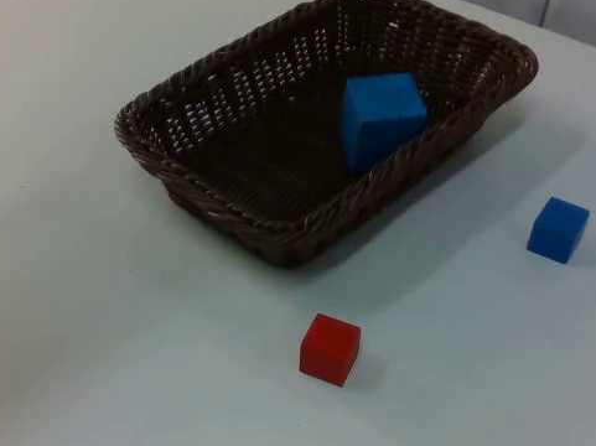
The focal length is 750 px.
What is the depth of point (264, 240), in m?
0.488
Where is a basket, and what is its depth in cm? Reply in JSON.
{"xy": [203, 154], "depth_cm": 60.6}
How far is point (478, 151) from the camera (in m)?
0.620
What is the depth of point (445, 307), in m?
0.512
